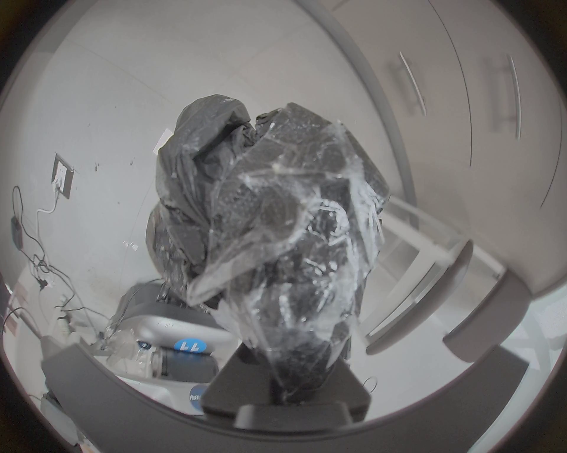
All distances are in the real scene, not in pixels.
A straight line from the point at (350, 102) to the point at (161, 127) would be 53.1 cm long.
In camera coordinates, the point at (316, 110) has a depth of 35.7 cm.
Between the point at (172, 118) and the point at (317, 108), the nearer to the camera turns out to be the point at (172, 118).
